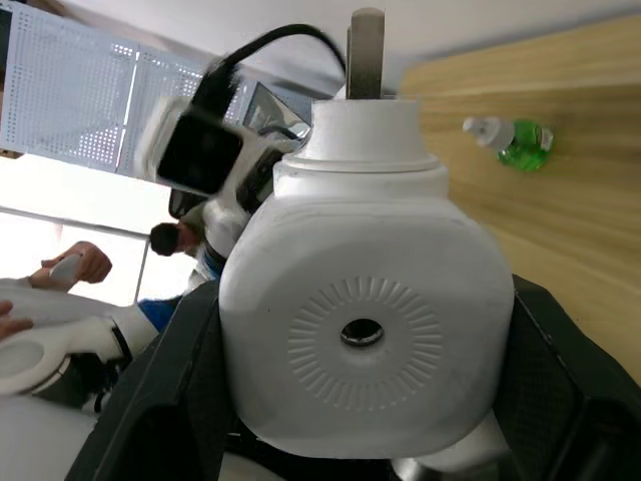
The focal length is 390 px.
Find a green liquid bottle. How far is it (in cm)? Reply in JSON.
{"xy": [522, 142], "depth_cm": 34.3}
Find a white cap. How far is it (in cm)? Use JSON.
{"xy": [493, 132], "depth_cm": 33.5}
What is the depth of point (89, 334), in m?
0.335
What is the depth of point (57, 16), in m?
1.144
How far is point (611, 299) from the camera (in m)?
0.269
